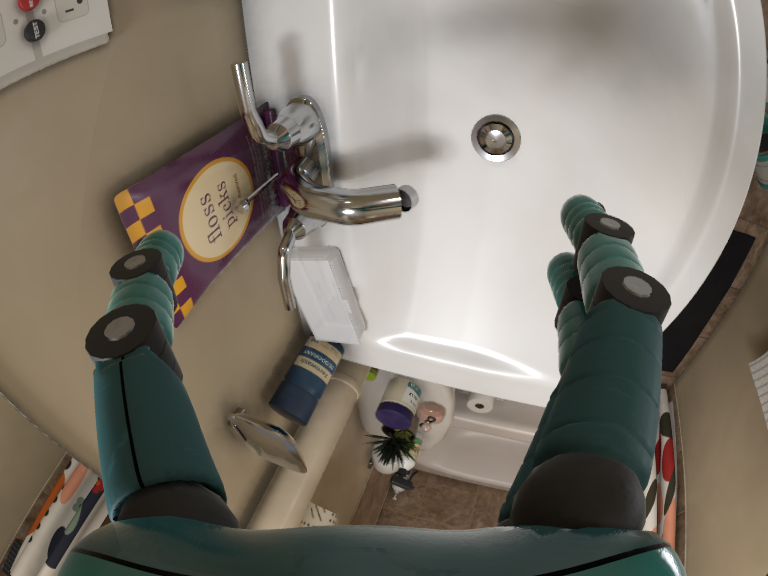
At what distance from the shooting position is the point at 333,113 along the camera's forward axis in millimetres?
365

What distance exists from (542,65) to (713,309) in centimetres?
156.2

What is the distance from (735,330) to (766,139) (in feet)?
3.277

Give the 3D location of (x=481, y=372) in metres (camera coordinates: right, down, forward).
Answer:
(0.145, 0.126, 0.557)

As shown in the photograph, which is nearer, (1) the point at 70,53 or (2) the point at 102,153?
(1) the point at 70,53

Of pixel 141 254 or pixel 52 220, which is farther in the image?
pixel 52 220

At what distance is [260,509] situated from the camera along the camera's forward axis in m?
0.525

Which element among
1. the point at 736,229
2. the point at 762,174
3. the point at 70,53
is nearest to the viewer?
the point at 70,53

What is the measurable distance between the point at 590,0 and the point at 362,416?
1072 millimetres

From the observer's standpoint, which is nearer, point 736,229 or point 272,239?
point 272,239

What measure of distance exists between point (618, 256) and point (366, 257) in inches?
16.78

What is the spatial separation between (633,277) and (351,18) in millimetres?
351

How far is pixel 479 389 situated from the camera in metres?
0.585

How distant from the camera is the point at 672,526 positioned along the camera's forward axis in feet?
3.361

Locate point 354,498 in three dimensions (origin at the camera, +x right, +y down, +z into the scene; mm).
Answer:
(-109, 780, 1292)

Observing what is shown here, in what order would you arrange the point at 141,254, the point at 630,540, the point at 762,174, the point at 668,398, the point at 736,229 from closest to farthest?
the point at 630,540, the point at 141,254, the point at 762,174, the point at 736,229, the point at 668,398

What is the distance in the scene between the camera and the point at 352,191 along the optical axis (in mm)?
328

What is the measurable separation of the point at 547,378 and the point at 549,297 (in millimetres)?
129

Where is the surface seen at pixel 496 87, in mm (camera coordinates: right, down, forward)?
(123, -218, 372)

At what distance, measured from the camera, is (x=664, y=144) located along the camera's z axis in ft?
0.976

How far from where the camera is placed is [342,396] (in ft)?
2.254

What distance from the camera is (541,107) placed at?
36.7 centimetres

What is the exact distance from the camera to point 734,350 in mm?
1109
